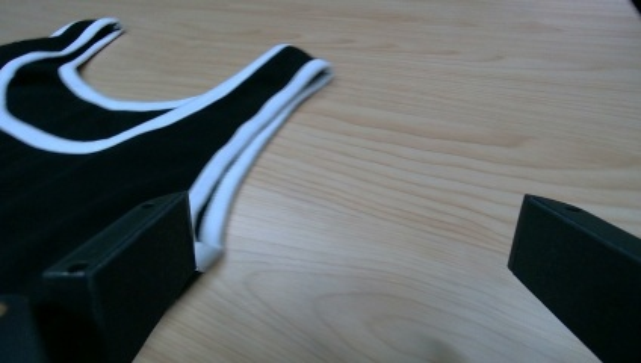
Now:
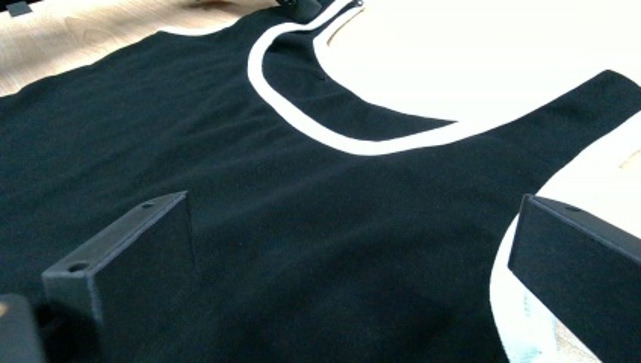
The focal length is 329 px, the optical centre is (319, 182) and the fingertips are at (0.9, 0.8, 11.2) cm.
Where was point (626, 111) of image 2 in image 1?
[296, 72]
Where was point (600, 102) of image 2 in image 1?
[283, 69]
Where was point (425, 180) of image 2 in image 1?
[145, 157]
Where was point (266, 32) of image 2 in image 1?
[6, 66]
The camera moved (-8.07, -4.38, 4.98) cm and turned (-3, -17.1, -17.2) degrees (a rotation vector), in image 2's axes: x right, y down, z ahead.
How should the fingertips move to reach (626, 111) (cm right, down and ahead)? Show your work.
Match in image 1: (296, 72)
Lens distortion: small
Corrected for the turn = (296, 72) rotated by (3, 17.1, 17.2) degrees = (434, 61)
Shift in x = 434 - 626 = -192 px
Pixels from centre = 434 - 319 = 115 px
Depth = (focal length × move right - pixels from centre × move ahead) / shift = (329 × (-8.07) - 115 × 4.98) / (-192) = (-2655.03 - 572.7) / (-192) = -3227.73 / (-192) = 16.8 cm
Right of the camera = (x - centre x) × depth / focal length = (626 - 319) × 16.8 / 329 = 15.7 cm
Down from the camera = (y - centre y) × depth / focal length = (111 - 182) × 16.8 / 329 = -3.6 cm
From the fingertips = (right, down, depth) - fingertips = (15.7, -3.6, 16.8) - (0.9, 0.8, 11.2) = (14.8, -4.4, 5.6) cm
Between the fingers? no
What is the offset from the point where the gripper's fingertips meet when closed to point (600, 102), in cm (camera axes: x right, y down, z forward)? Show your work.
Match in image 1: (283, 69)
Lens distortion: small
Corrected for the turn = (283, 69) rotated by (3, 17.1, 17.2) degrees = (421, 55)
Shift in x = 421 - 600 = -179 px
Pixels from centre = 421 - 319 = 102 px
Depth = (focal length × move right - pixels from centre × move ahead) / shift = (329 × (-8.07) - 102 × 4.98) / (-179) = (-2655.03 - 507.96) / (-179) = -3162.99 / (-179) = 17.7 cm
Right of the camera ≈ 15.3 cm
Down from the camera ≈ -4.4 cm
From the fingertips = (right, down, depth) - fingertips = (15.3, -4.4, 17.7) - (0.9, 0.8, 11.2) = (14.4, -5.2, 6.5) cm
Between the fingers? no
